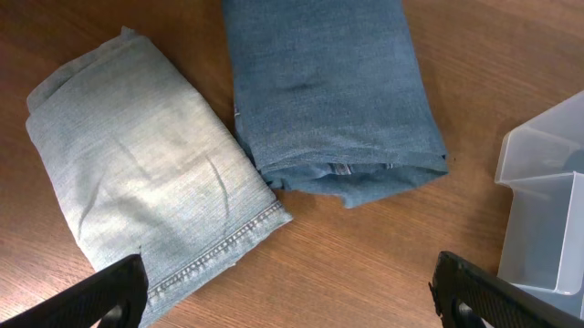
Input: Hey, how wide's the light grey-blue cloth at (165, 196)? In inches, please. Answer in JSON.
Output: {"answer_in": 6}
